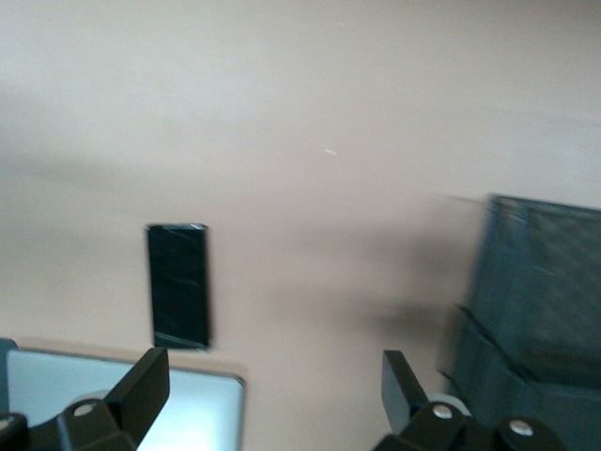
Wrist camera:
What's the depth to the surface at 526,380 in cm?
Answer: 29.2
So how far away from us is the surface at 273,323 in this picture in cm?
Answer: 44.7
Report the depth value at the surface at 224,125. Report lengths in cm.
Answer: 40.8
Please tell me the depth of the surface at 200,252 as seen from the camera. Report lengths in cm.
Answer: 43.2
